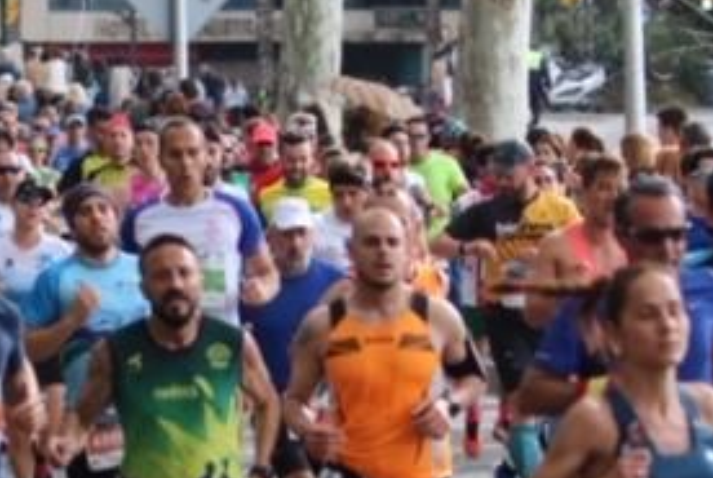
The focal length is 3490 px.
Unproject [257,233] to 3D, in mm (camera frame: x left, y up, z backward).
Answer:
(406, 21, -14254)

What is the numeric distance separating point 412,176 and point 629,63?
238 inches

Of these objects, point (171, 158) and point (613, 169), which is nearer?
point (613, 169)

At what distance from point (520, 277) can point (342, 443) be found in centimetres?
454

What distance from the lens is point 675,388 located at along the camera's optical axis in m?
7.87

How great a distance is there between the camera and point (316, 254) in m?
14.9

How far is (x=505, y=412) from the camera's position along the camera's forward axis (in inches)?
633

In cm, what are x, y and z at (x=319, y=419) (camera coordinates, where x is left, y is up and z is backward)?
(12, -56, -1083)

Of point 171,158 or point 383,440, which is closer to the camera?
point 383,440

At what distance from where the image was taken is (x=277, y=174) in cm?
1941

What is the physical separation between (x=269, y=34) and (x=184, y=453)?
66642 millimetres

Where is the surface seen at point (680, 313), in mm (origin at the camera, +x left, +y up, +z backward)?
(-719, -167, -7766)

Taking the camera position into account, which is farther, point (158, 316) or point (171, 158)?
point (171, 158)

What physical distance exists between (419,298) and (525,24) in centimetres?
2026

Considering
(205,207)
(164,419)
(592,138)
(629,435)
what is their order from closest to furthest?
(629,435)
(164,419)
(205,207)
(592,138)

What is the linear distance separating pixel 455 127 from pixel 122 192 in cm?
1135

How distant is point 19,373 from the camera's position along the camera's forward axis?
1006 centimetres

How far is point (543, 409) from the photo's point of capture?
8.87 metres

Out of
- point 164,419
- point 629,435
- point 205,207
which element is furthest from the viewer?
point 205,207

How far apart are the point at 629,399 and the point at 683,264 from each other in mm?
2546

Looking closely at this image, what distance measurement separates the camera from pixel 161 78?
46.6m

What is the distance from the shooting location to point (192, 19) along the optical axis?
29.8 metres

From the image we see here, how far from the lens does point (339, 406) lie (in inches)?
426
